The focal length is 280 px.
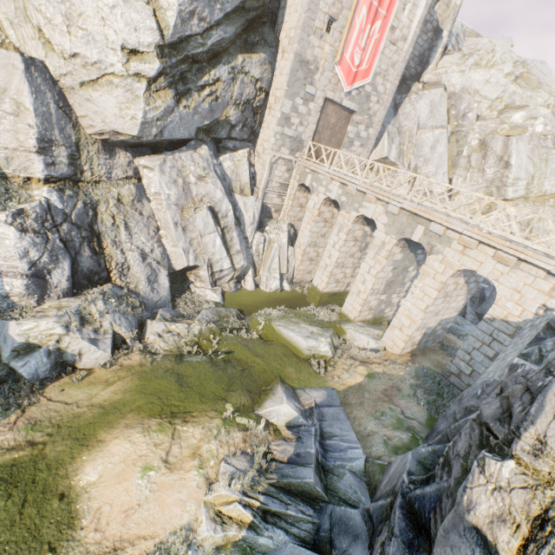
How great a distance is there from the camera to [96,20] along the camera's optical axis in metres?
11.6

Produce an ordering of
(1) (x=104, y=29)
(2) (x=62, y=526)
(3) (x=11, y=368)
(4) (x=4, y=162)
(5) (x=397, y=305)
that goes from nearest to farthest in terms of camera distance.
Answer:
(2) (x=62, y=526), (3) (x=11, y=368), (4) (x=4, y=162), (1) (x=104, y=29), (5) (x=397, y=305)

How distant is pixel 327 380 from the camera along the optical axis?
1155 cm

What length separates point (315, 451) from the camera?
8.23 meters

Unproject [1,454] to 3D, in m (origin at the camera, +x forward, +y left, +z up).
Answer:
(7.58, 7.55, -4.85)

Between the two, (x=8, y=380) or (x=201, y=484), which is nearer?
(x=201, y=484)

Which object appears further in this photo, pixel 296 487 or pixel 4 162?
pixel 4 162

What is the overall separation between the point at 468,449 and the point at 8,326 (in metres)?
13.8

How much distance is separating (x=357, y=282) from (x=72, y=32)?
1731cm

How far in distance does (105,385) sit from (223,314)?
626 centimetres

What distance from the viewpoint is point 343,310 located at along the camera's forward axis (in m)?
16.5

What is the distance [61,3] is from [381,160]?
21262 millimetres

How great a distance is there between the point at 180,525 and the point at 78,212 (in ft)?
40.8

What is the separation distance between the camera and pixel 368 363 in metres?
12.9

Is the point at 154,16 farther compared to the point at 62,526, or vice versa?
the point at 154,16

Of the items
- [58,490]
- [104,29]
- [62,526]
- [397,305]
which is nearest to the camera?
[62,526]

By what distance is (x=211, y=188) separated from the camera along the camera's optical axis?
1605 centimetres

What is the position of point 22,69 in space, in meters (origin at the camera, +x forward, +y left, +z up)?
(11.36, 10.45, 8.50)

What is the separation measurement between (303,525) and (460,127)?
30.8 metres

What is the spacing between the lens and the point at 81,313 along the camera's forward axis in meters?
10.9

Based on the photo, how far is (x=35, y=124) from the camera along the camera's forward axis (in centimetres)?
1144

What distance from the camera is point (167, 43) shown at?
40.3ft

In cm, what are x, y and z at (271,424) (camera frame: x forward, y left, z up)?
(919, 19, -487)
